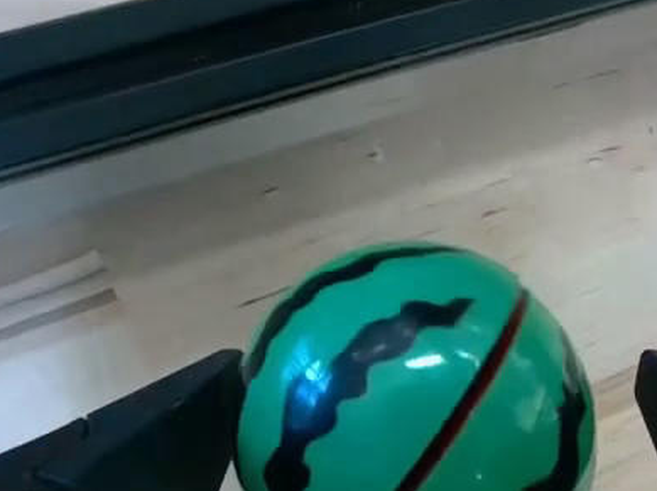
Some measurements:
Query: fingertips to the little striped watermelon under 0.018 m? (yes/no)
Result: No.
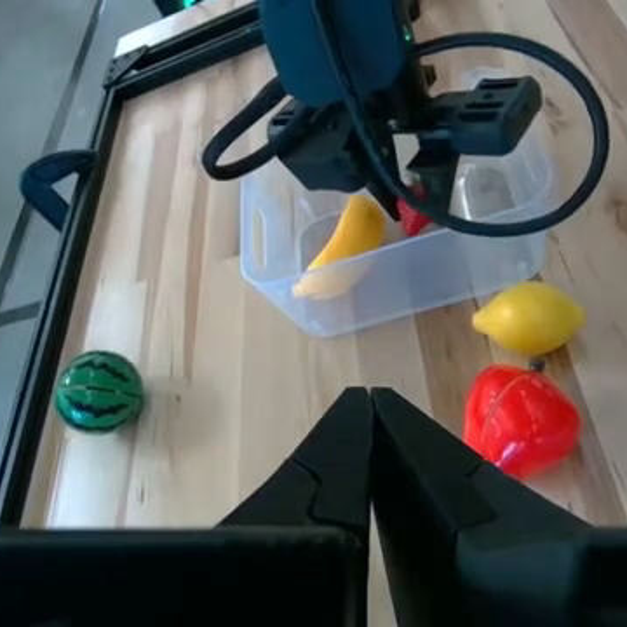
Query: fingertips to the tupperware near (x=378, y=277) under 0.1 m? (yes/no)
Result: No.
